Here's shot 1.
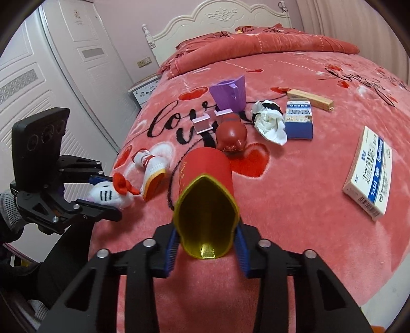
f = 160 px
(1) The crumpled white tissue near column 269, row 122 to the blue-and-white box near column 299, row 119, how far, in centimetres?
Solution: Approximately 3.9 cm.
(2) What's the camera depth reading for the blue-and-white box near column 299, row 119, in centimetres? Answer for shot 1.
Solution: It's roughly 15.8 cm from the lens.
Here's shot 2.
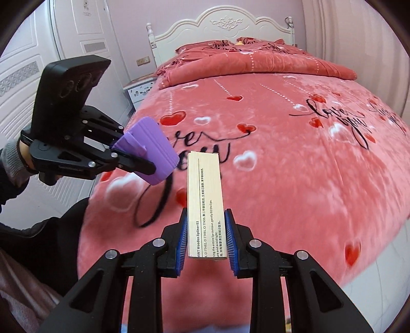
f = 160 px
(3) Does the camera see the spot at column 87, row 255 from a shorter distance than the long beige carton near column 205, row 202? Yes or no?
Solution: no
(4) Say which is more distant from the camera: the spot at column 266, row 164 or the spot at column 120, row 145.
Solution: The more distant is the spot at column 266, row 164.
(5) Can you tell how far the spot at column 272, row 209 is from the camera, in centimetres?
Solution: 21.5 cm or so.
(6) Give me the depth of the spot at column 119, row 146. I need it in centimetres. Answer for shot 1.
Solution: Close to 115.7 cm.
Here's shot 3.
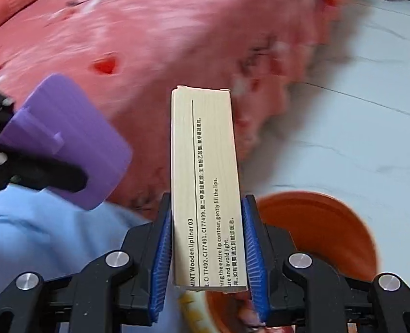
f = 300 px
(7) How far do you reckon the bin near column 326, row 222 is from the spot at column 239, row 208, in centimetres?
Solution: 33.8 cm
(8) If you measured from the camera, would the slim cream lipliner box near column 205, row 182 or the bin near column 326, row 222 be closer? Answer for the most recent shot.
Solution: The closer one is the slim cream lipliner box.
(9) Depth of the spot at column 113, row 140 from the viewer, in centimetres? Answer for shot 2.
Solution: The depth is 16.8 cm.
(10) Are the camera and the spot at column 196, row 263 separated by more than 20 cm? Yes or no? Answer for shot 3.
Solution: no
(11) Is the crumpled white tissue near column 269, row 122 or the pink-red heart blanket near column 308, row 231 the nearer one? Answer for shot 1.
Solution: Should be the pink-red heart blanket.
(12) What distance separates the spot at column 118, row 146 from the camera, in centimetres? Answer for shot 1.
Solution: Looks like 113.7 cm.
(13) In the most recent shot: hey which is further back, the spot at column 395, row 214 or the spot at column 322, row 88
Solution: The spot at column 322, row 88 is further.
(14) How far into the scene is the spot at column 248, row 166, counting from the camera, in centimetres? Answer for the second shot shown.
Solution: 28.1 cm or so.
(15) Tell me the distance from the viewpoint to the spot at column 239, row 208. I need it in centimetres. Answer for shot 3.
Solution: The spot at column 239, row 208 sits about 12.0 cm away.
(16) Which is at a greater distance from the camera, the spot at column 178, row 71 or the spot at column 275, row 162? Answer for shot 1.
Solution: The spot at column 178, row 71 sits farther back.
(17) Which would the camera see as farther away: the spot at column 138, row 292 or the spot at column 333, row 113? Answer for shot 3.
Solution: The spot at column 333, row 113, it's more distant.
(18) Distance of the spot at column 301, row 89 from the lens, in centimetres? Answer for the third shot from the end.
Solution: I'd say 26.5 cm.
